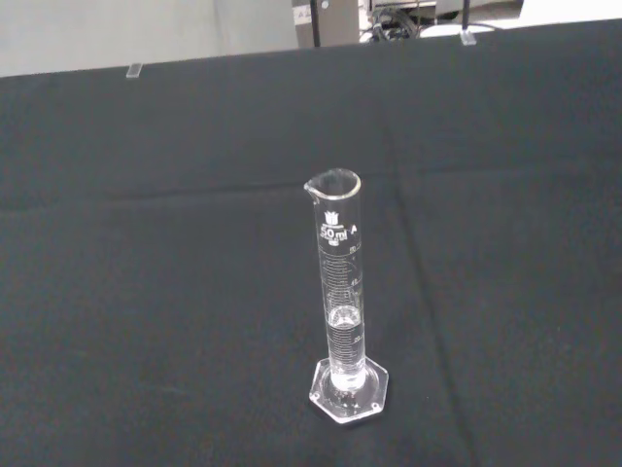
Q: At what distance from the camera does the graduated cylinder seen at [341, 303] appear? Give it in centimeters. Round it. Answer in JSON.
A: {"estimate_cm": 38}
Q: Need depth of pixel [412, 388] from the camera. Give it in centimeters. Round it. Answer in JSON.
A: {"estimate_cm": 45}
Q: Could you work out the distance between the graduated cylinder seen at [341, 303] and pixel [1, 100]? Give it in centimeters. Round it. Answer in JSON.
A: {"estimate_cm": 71}
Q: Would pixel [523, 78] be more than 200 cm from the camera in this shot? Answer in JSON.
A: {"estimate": false}
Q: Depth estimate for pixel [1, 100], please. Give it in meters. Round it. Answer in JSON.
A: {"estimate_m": 0.86}
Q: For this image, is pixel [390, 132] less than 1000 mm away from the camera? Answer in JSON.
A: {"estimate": true}
